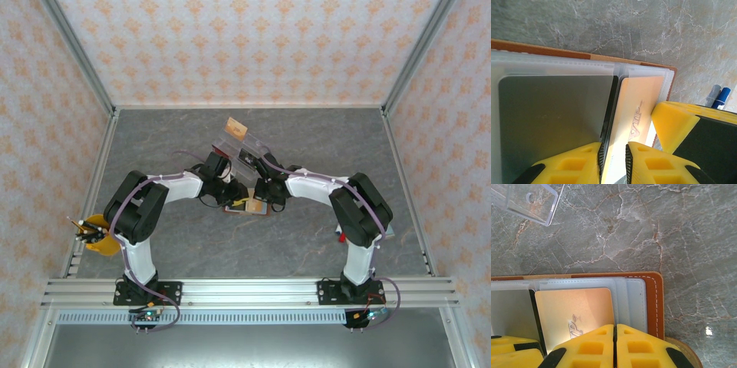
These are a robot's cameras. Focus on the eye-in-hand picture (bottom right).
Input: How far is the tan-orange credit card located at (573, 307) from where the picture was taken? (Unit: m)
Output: 0.097 m
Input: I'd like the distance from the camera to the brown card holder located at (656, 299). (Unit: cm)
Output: 8.6 cm
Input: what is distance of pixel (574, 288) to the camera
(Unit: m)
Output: 0.095 m
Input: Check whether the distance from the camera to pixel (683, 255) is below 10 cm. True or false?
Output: true
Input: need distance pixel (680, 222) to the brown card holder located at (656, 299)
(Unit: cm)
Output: 4.3 cm
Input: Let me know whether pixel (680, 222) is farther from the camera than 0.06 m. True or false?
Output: true
